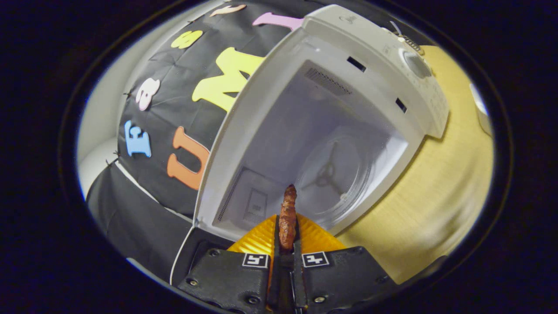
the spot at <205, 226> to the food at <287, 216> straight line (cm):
14
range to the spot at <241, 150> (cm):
12
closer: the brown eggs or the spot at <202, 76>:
not in frame
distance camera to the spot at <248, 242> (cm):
8
